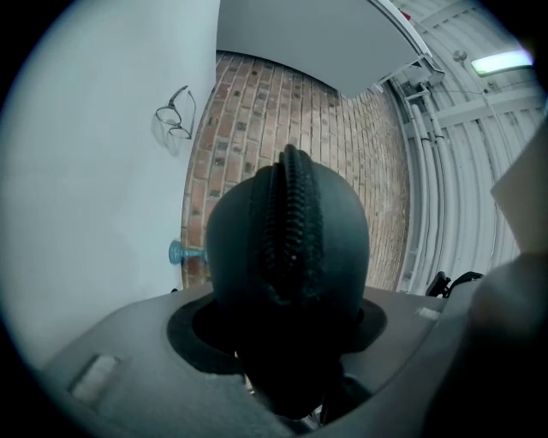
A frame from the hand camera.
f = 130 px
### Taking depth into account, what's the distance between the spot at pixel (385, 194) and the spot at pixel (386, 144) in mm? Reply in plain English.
approx 456 mm

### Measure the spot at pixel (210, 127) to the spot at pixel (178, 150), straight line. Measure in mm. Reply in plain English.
It comes to 193 mm.

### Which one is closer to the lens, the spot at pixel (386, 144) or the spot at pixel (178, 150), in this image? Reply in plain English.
The spot at pixel (178, 150) is closer to the camera.

